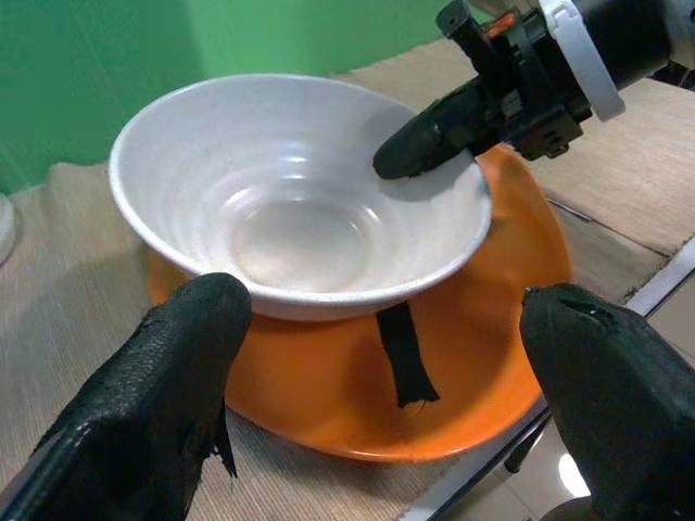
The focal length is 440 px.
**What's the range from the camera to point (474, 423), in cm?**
17.3

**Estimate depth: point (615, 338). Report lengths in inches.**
2.8

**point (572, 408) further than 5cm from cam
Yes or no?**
Yes.

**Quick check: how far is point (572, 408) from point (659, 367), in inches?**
0.8

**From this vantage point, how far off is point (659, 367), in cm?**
6.5

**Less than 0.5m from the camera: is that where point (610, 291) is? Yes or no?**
Yes.

